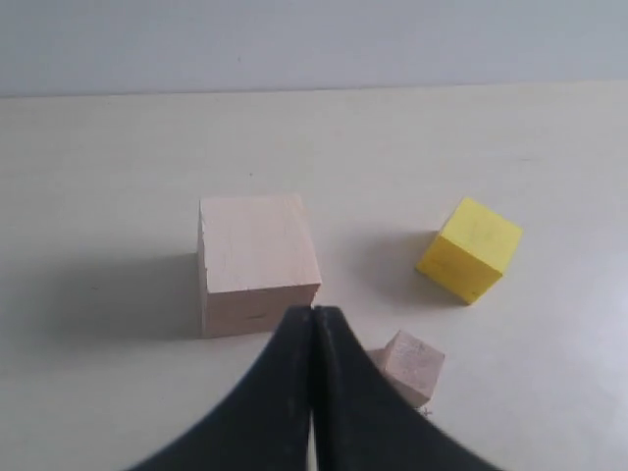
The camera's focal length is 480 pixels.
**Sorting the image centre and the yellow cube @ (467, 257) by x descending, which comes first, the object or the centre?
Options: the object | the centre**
the object

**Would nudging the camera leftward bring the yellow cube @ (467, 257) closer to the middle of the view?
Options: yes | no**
no

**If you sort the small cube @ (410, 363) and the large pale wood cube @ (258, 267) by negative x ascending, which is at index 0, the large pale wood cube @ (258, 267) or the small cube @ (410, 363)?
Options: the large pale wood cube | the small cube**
the small cube

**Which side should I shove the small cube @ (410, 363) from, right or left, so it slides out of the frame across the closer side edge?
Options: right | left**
left

